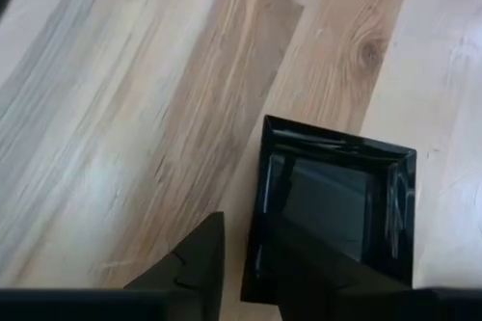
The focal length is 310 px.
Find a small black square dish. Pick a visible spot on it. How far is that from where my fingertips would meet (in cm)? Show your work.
Where the fingertips would meet: at (246, 228), depth ~ 11.0 cm
Small black square dish: at (336, 183), depth ~ 11.5 cm
Forward = object depth - fingertip depth = 11.5 - 11.0 = 0.5 cm
Right of the fingertips ~ 3.4 cm
Down from the fingertips ~ -1.5 cm
Straight-line distance = sqrt(forward**2 + right**2 + down**2) = sqrt(0.5**2 + 3.4**2 + (-1.5)**2) = 3.7 cm
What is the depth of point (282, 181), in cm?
11.1
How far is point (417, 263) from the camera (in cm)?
12.8
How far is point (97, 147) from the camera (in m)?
0.11
